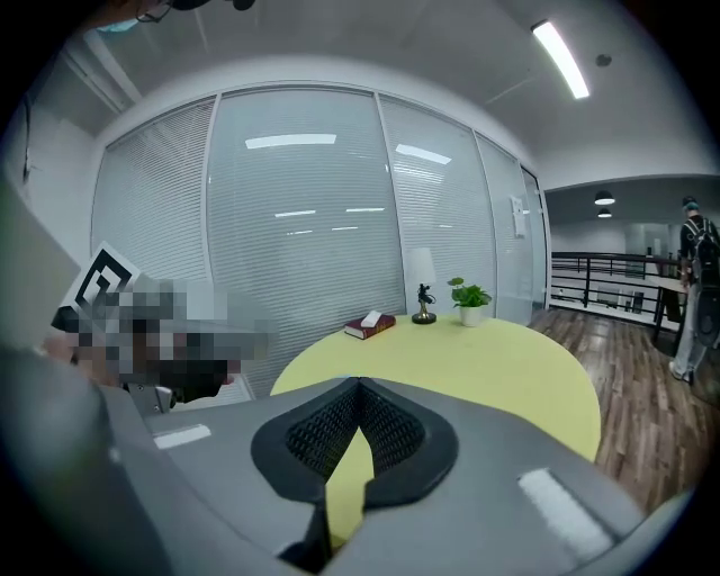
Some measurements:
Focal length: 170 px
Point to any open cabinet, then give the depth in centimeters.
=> not in this picture
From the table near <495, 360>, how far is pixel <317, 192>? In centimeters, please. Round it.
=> 110 cm
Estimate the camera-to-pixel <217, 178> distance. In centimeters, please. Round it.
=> 67 cm
